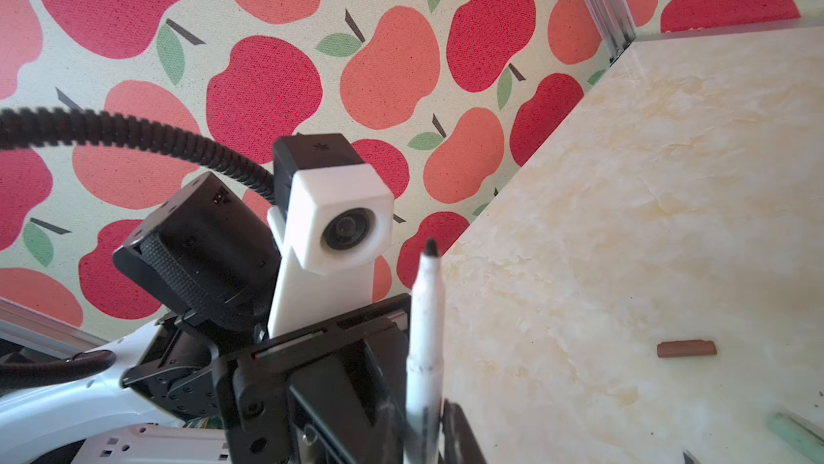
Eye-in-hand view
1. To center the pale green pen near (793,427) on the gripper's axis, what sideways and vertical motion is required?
Right: 0.259 m, then down: 0.127 m.
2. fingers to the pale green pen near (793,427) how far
0.300 m.
